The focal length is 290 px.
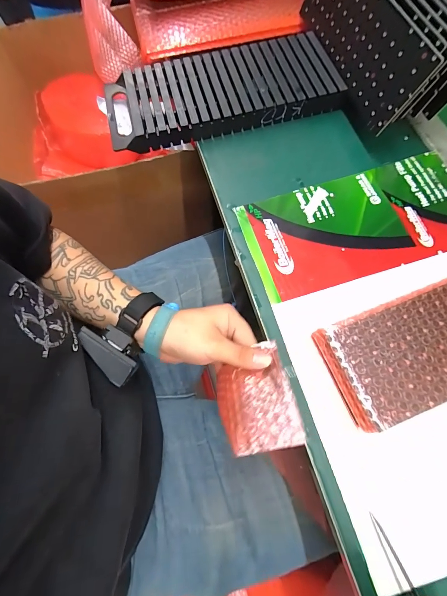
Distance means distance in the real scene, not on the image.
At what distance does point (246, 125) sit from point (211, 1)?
25.7 centimetres

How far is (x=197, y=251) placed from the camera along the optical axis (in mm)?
532

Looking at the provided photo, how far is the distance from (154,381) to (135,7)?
61.1cm

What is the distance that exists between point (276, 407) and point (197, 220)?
602mm

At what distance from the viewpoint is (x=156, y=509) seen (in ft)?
1.177

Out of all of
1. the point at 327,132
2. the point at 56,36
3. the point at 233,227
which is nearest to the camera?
the point at 233,227

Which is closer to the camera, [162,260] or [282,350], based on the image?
[282,350]

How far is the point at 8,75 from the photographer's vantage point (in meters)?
0.985

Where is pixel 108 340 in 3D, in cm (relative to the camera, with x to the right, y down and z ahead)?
(-12.0, 4.3, 29.8)

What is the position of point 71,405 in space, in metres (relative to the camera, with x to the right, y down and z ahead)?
(-0.122, 0.084, 0.233)

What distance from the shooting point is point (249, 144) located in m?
0.409

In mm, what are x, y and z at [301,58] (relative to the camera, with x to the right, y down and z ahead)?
(119, -368, 409)

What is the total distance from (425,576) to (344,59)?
1.895ft

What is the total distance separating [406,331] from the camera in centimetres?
30.0

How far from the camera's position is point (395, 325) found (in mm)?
302

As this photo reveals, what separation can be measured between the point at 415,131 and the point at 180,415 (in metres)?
0.526

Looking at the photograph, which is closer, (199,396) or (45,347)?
(45,347)

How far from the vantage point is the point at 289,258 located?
34.7 centimetres

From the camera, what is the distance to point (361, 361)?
0.957 feet

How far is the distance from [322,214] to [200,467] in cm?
36.6

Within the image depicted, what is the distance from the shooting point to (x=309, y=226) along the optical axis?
360mm

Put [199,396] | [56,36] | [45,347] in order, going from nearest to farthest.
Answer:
[45,347]
[199,396]
[56,36]

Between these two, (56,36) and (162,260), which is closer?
(162,260)
